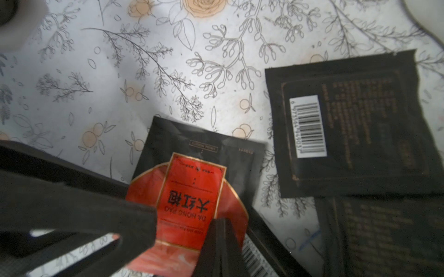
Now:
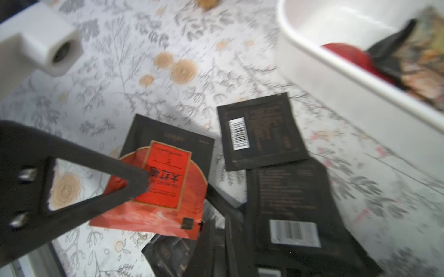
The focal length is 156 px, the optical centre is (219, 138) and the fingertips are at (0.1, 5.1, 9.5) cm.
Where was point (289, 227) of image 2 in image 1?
out of view
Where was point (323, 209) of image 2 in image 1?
out of view
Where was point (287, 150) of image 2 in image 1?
[405, 171]
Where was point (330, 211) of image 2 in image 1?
out of view
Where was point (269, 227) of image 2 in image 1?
out of view
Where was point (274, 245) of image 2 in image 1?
out of view
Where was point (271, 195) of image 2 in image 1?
[376, 262]
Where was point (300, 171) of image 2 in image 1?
[436, 220]
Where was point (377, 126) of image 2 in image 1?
out of view
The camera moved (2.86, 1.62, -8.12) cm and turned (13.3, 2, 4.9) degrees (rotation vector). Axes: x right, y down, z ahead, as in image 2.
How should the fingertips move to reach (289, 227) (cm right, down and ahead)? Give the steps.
In image 1: out of view, so can't triangulate
Depth ≈ 12.7 cm
Right of the camera ≈ 5.7 cm
Down from the camera ≈ 6.8 cm
Offset = (right, down, depth) − fingertips = (5.7, 6.8, 12.7) − (0.1, 5.1, 9.5) = (5.6, 1.7, 3.2) cm
If I closed now, would that point be between the fingertips? no
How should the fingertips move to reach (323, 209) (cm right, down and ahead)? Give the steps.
In image 1: out of view, so can't triangulate
Depth ≈ 13.1 cm
Right of the camera ≈ 8.7 cm
Down from the camera ≈ 5.6 cm
Offset = (right, down, depth) − fingertips = (8.7, 5.6, 13.1) − (0.1, 5.1, 9.5) = (8.6, 0.5, 3.6) cm
If I closed now, would that point be between the fingertips? no
